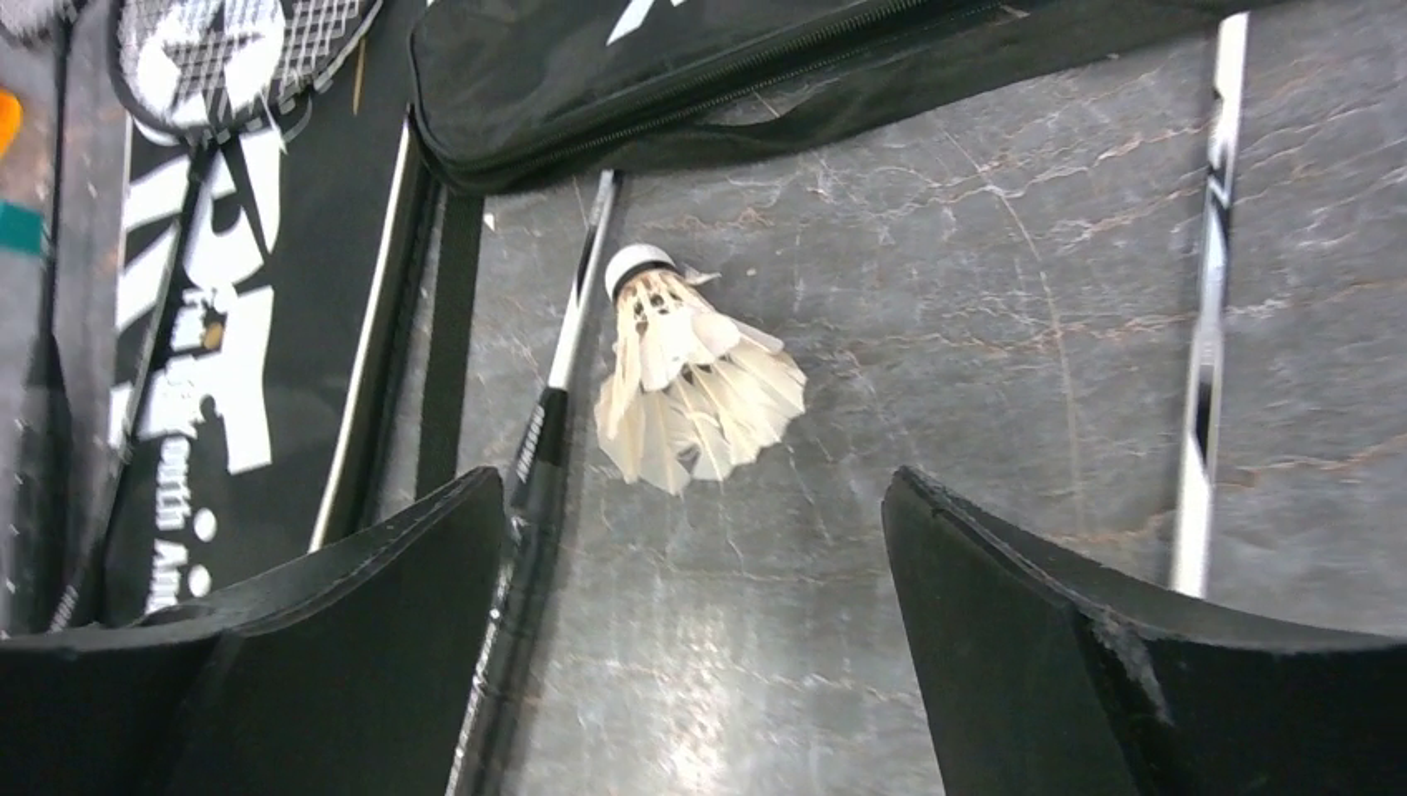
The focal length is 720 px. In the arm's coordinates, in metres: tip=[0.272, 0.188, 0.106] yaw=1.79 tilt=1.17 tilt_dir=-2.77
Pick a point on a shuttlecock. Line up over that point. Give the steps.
Shuttlecock: pixel (701, 402)
Spot straight below the gripper: (795, 521)
Gap right in the image ≈ -0.019 m
Gap up in the image ≈ 0.033 m
Image right, in the arm's axes = (cos(yaw), sin(yaw)) = (cos(1.79), sin(1.79)) = (-0.217, 0.976)
Image up, in the arm's axes = (-sin(yaw), cos(yaw)) = (-0.976, -0.217)
Move = gap right · image right + gap up · image up = -0.019 · (-0.217, 0.976) + 0.033 · (-0.976, -0.217) = (-0.028, -0.026) m
Target = tip + move = (0.272, 0.188) + (-0.028, -0.026) = (0.244, 0.162) m
Length of the move = √((-0.028)² + (-0.026)²) = 0.038 m
Lined up to begin with (within 0.02 m)? 0.038 ≥ 0.02, so no
